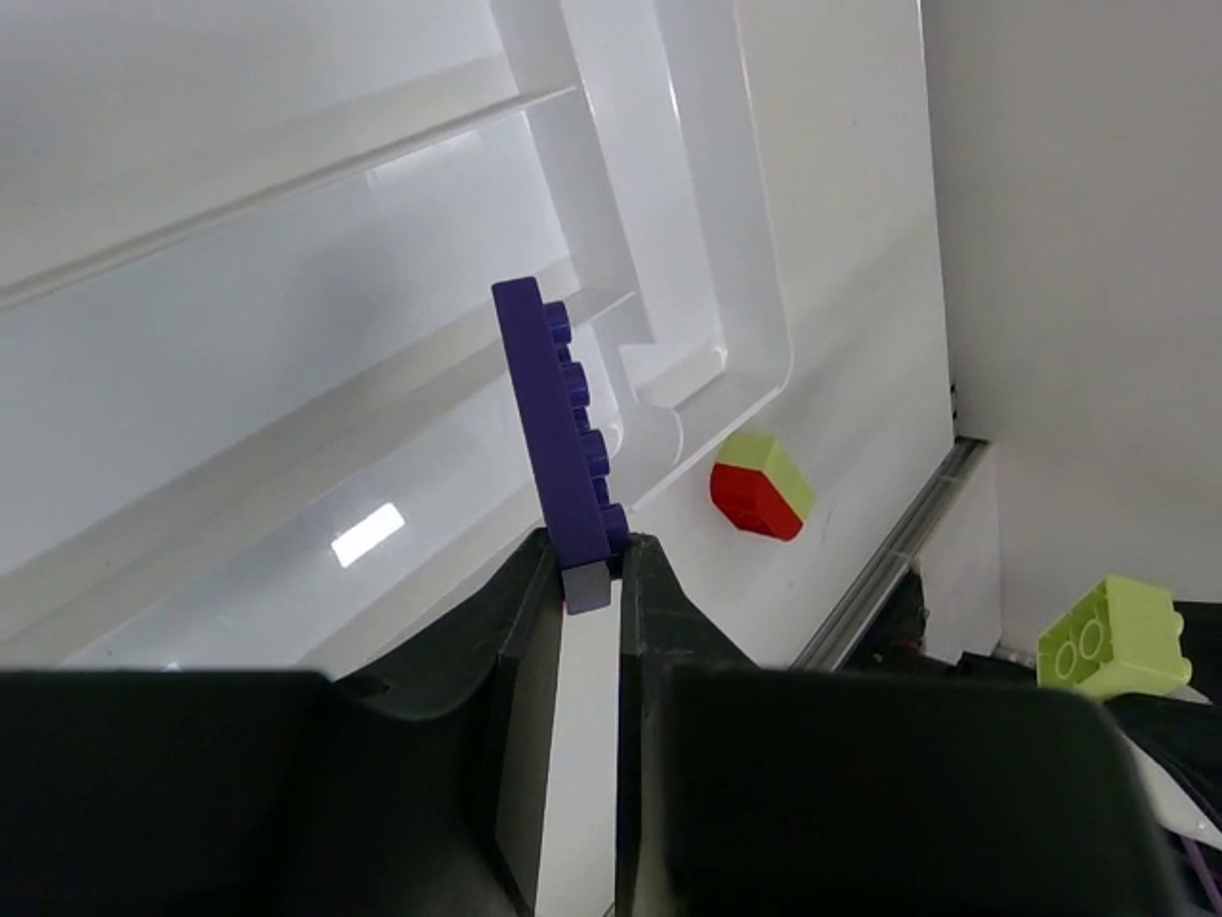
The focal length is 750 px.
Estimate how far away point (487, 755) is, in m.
0.072
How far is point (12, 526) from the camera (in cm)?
19.8
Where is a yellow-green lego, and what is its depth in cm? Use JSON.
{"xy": [1114, 648], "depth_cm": 22.3}
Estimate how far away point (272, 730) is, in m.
0.036
